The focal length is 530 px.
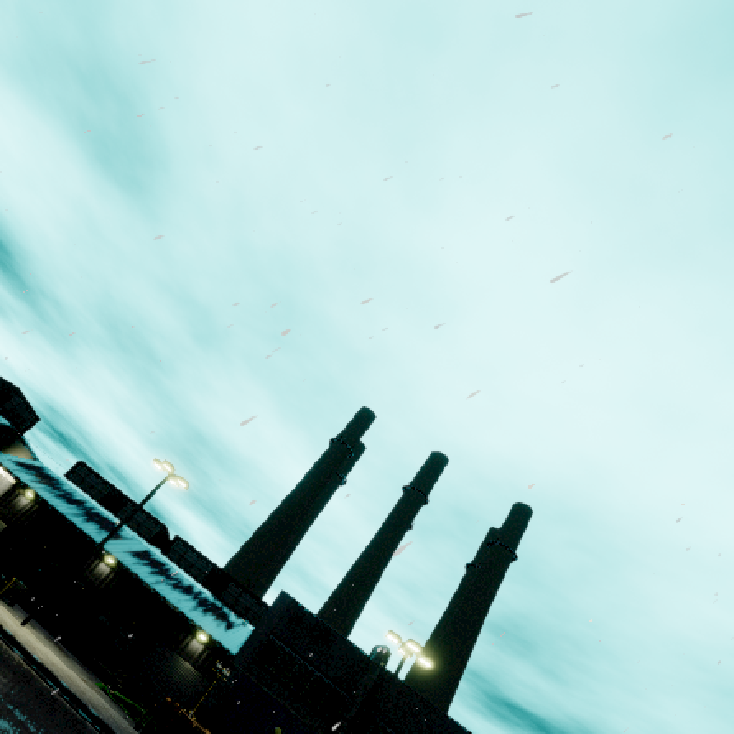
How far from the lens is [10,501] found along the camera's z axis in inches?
1587

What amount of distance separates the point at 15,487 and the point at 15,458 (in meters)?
3.59

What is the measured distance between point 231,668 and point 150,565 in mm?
10964

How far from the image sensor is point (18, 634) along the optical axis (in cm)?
2009

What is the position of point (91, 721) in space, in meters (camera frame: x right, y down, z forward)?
(-9.84, 12.65, 17.21)

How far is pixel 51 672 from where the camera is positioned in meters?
18.1

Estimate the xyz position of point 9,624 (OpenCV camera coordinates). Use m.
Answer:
(-15.12, 10.91, 20.35)

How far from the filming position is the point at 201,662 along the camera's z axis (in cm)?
3576

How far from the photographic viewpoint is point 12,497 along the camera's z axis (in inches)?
1594

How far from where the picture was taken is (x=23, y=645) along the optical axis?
60.6ft

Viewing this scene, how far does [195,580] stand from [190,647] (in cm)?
638

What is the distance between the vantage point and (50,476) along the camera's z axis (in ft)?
133

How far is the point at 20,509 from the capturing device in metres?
40.0

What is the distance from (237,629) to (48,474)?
2025cm

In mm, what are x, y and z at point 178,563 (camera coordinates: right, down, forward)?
(-16167, 16870, 42530)

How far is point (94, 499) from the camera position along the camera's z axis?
4447 cm
